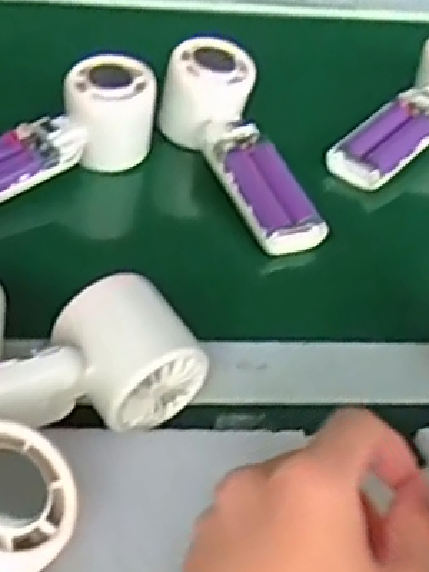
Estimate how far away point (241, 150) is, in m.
0.54
